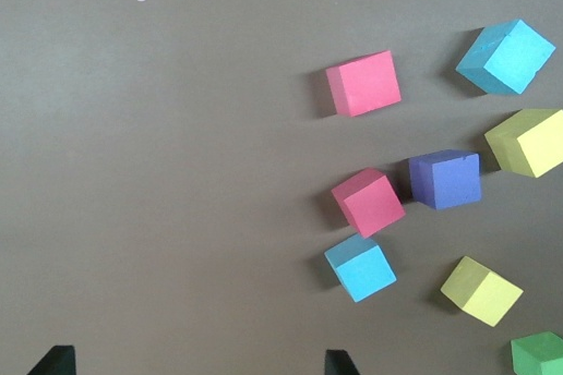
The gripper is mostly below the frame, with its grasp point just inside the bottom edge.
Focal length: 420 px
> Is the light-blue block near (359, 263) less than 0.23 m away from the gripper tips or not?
no
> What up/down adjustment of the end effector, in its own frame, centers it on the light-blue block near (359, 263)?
down 0.038 m
